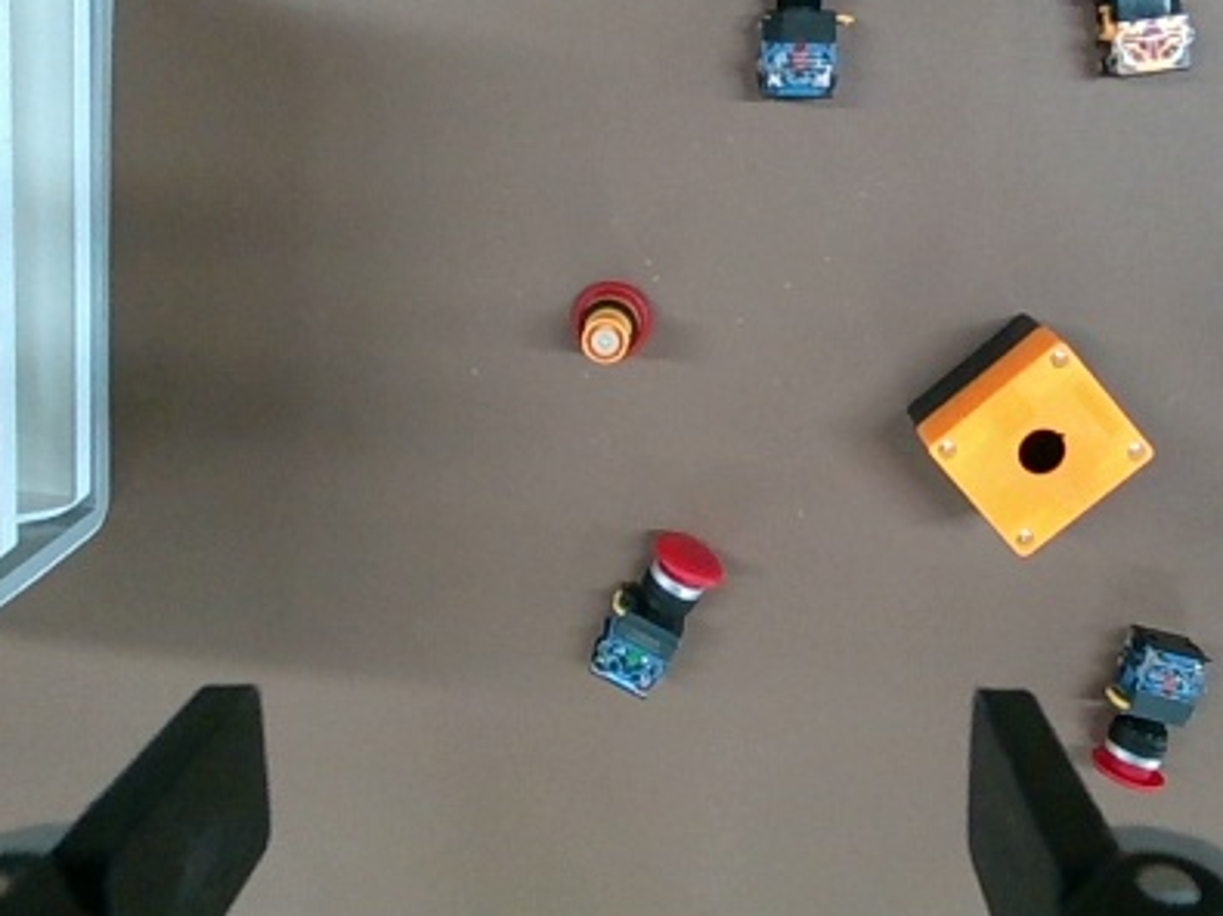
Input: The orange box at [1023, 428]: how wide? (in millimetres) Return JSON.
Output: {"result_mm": 76}
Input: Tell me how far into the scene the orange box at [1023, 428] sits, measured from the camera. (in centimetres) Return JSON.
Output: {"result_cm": 53.8}
